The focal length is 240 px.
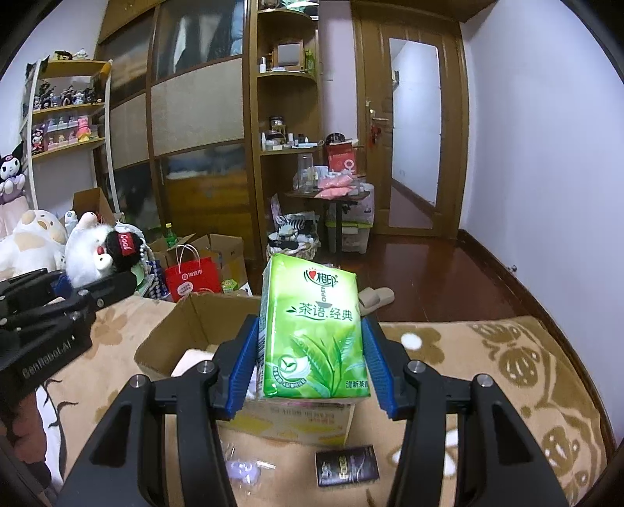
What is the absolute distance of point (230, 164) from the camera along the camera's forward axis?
1.26 meters

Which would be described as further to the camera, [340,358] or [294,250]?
[294,250]

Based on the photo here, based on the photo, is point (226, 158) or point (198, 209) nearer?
point (226, 158)

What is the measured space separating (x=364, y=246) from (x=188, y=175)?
4.043 feet

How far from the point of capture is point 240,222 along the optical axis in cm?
138.7

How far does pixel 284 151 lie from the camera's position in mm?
1135

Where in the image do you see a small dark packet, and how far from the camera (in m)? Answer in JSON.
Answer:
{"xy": [347, 464], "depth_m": 0.179}

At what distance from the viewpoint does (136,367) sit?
0.30 m

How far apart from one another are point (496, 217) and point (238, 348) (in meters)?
1.82

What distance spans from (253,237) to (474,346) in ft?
4.06

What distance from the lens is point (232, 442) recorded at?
0.22 metres

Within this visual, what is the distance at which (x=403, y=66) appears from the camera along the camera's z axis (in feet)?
4.23

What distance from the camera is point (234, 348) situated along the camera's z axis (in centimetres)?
8.6

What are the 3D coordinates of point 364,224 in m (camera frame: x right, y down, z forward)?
(0.334, -0.218, 1.477)

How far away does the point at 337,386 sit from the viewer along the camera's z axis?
92 millimetres

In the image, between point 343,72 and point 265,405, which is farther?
point 343,72

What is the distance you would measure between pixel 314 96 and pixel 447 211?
4.494 feet

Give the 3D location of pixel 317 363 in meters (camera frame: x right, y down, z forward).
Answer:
(0.003, 0.043, 0.094)
